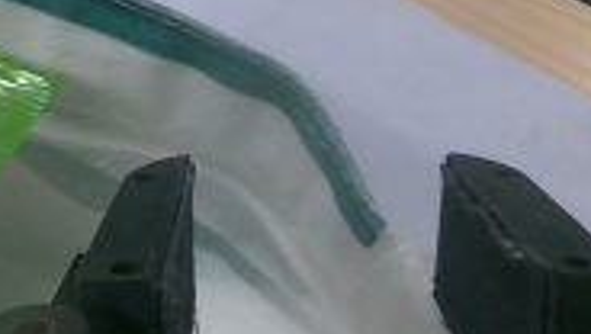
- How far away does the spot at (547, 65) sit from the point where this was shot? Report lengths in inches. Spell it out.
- Thirteen inches
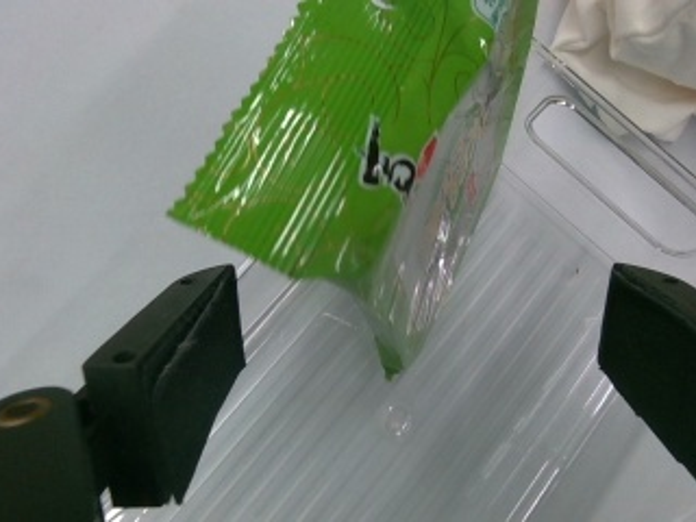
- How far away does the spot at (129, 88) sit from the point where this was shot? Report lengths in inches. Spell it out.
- Nine inches
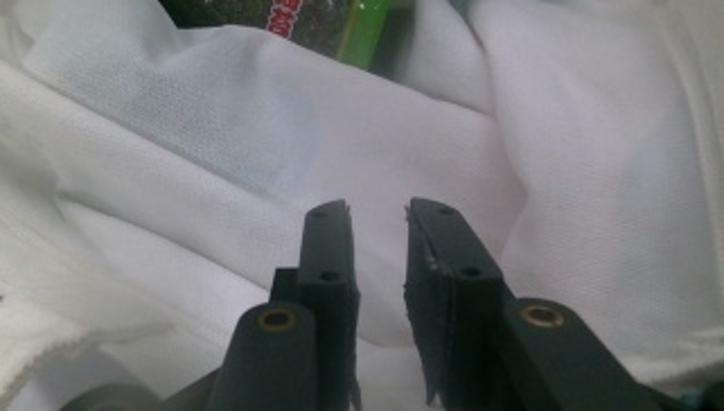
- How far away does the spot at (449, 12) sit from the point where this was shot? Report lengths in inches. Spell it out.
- Seven inches
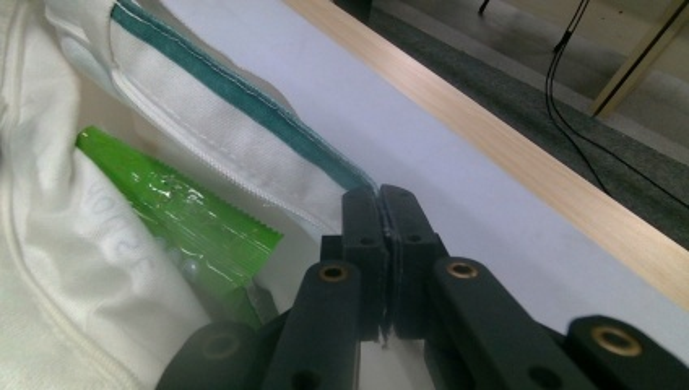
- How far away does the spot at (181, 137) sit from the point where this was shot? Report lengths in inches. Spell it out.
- Five inches
